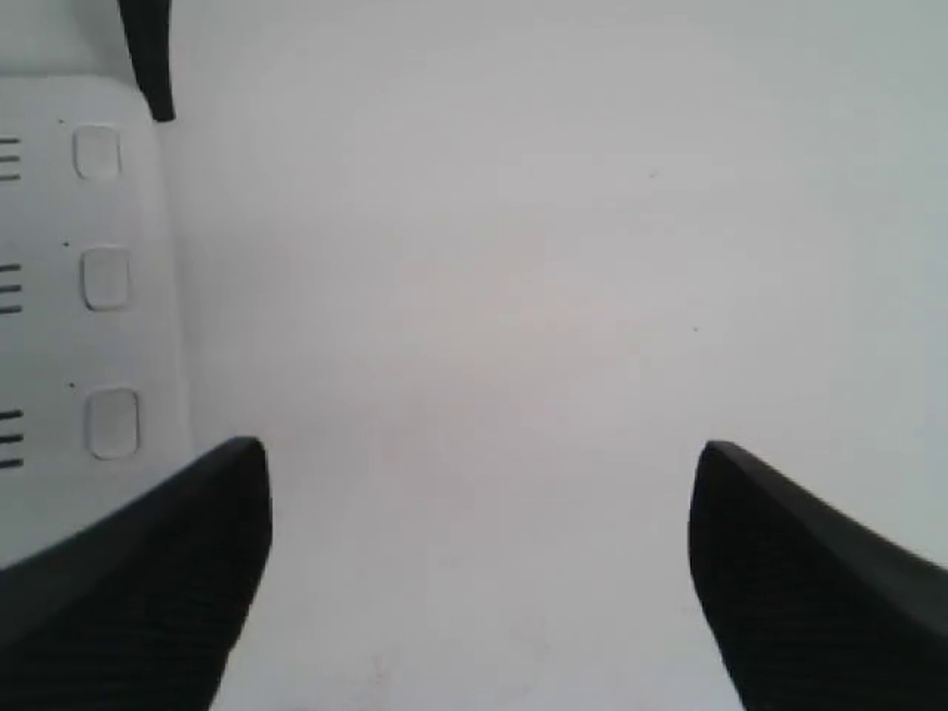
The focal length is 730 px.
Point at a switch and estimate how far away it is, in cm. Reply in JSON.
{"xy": [110, 411], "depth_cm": 19.8}
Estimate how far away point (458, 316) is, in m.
0.259
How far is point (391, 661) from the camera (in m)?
0.215
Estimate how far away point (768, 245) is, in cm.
30.2
